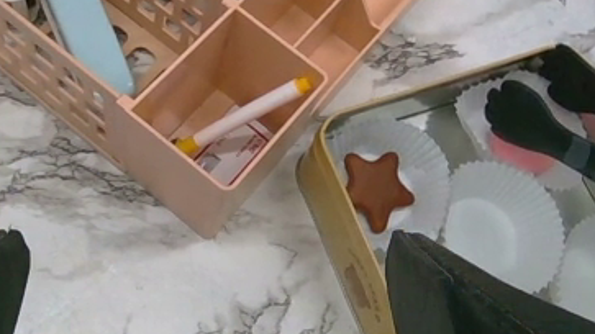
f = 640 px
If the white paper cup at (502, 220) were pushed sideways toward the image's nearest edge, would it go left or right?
right

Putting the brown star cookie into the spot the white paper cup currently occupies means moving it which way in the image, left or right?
right

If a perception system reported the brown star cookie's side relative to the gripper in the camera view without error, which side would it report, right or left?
right

